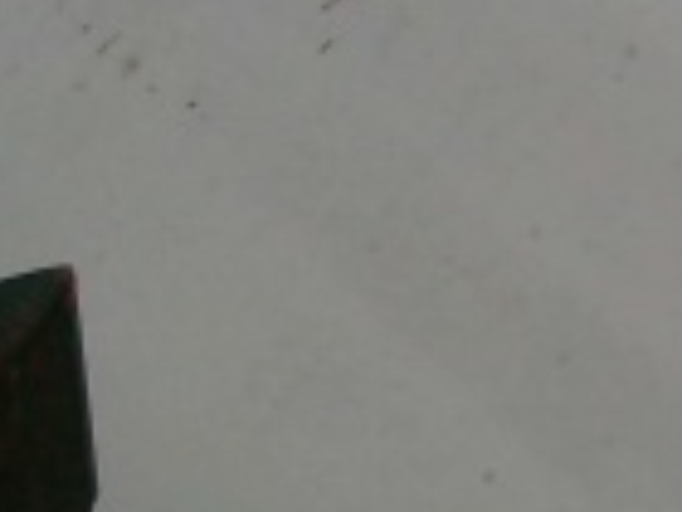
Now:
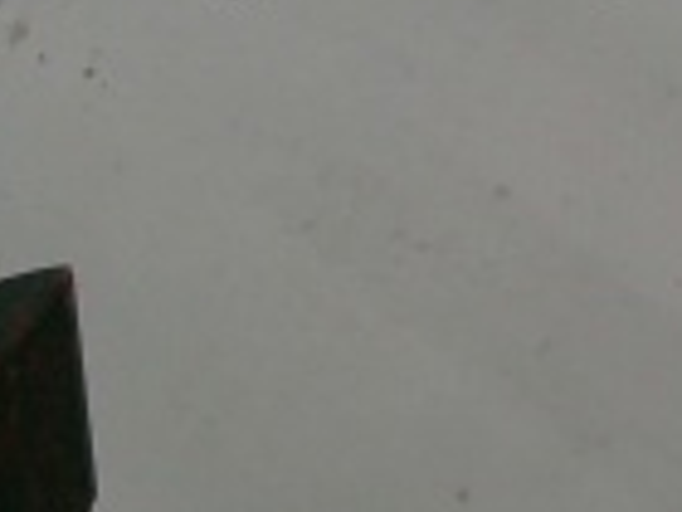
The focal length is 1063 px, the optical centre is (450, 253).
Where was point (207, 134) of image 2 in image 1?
[290, 164]
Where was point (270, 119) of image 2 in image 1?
[345, 157]
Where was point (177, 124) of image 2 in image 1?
[265, 154]
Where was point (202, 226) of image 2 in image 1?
[281, 241]
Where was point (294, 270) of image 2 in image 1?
[358, 283]
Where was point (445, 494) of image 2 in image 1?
[474, 476]
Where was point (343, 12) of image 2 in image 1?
[412, 74]
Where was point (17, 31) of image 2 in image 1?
[130, 64]
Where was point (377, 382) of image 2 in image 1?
[423, 380]
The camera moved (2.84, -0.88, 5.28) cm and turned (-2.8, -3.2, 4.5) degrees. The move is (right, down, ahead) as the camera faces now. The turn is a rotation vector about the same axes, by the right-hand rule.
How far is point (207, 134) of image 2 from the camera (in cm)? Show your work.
In image 1: (290, 164)
Lens distortion: small
With the camera's turn undone = (290, 164) rotated by (2.8, 3.2, -4.5) degrees = (341, 123)
Disparity in x = 341 - 207 = 134 px
Pixels from centre = 341 - 450 = -109 px
Depth = (focal length * move right - pixels from centre * move ahead) / disparity = (1063 * 2.84 - (-109) * 5.28) / 134 = (3018.92 - (-575.52)) / 134 = 3594.44 / 134 = 26.8 cm
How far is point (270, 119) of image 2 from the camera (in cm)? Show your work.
In image 1: (345, 157)
Lens distortion: small
With the camera's turn undone = (345, 157) rotated by (2.8, 3.2, -4.5) degrees = (395, 111)
Disparity in x = 395 - 270 = 125 px
Pixels from centre = 395 - 450 = -55 px
Depth = (focal length * move right - pixels from centre * move ahead) / disparity = (1063 * 2.84 - (-55) * 5.28) / 125 = (3018.92 - (-290.4)) / 125 = 3309.32 / 125 = 26.5 cm
